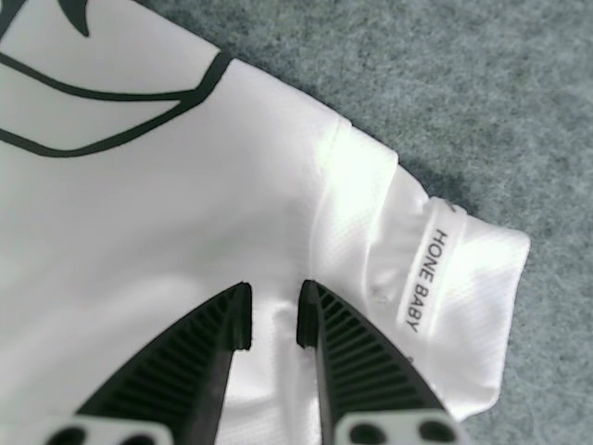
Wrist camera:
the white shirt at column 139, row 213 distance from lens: 0.132 m
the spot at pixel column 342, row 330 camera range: 0.103 m
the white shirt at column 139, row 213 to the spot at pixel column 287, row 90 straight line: 0.060 m
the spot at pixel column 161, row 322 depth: 0.132 m
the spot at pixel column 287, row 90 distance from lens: 0.131 m
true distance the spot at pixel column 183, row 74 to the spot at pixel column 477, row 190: 0.100 m
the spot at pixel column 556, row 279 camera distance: 0.139 m
